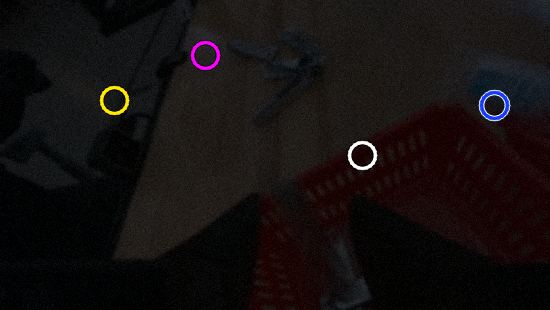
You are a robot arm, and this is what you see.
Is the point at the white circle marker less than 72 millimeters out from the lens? Nope.
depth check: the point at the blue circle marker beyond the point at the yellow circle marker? Nope.
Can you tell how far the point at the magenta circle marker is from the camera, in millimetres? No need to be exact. 414
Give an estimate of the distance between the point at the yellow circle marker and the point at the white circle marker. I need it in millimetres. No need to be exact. 2550
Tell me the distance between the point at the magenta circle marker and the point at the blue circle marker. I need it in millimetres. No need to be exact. 372
